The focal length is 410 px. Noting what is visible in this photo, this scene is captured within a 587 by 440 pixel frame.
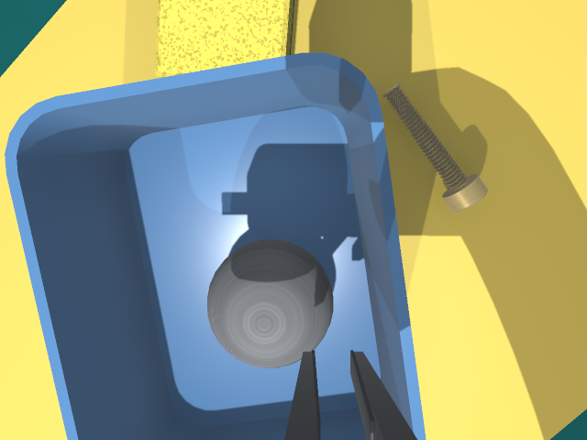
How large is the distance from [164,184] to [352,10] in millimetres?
128

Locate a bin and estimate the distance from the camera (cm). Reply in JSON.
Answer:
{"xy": [171, 214], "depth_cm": 21.4}

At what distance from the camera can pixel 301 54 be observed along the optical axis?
12.7cm

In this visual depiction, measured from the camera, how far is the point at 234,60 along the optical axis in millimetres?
174

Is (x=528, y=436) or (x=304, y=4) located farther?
(x=528, y=436)

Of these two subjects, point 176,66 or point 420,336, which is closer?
point 176,66

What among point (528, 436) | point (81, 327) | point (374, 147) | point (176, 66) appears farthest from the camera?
point (528, 436)

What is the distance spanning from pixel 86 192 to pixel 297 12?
130 mm

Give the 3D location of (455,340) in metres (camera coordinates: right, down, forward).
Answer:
(0.086, 0.064, 0.219)

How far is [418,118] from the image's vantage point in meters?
0.20

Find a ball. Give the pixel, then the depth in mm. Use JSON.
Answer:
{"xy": [270, 303], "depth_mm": 160}

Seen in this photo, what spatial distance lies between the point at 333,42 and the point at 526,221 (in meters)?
0.13

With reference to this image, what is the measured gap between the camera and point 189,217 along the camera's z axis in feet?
0.70

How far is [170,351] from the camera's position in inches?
8.77

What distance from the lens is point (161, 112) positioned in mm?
163

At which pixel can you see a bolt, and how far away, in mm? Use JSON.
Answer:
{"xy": [458, 183], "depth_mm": 197}

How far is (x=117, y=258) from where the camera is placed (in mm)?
192

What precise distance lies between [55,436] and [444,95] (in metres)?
0.28

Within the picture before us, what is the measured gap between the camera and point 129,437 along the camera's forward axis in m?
0.18

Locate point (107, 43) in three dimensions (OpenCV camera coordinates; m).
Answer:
(-0.094, -0.089, 0.209)
